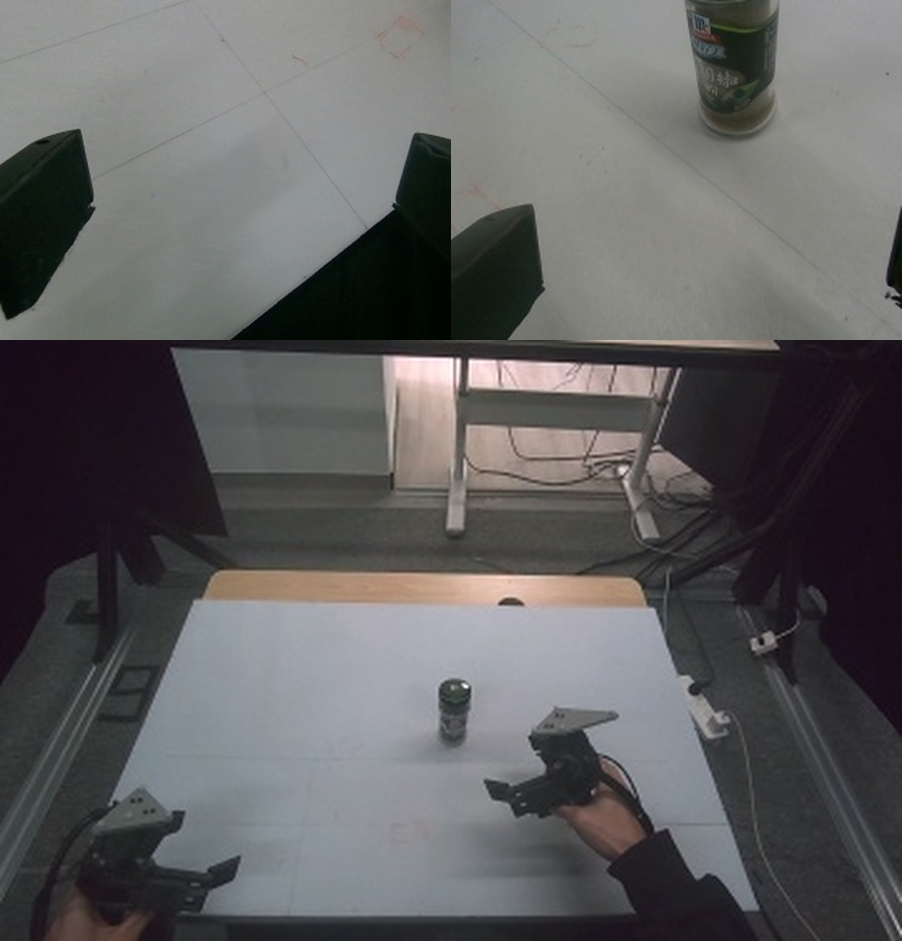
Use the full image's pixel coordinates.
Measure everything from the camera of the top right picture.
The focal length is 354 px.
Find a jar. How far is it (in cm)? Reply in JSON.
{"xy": [732, 68], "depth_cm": 15.0}
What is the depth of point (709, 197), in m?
0.171
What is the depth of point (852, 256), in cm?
14.6
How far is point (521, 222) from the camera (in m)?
0.079
